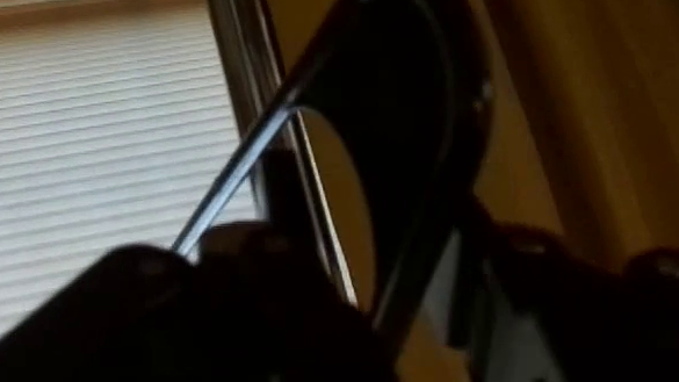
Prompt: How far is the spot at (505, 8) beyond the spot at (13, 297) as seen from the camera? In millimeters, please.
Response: 167 mm.

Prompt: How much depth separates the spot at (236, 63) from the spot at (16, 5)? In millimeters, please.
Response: 851 mm.

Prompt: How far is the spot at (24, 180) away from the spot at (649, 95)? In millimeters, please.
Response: 864 mm.

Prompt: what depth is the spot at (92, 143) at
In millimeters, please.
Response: 1147 mm.

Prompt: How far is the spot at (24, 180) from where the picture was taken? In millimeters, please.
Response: 1103 mm.

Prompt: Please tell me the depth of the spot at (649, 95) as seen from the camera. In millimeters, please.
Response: 1254 mm.

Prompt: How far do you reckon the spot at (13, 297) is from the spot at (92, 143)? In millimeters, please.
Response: 236 mm.

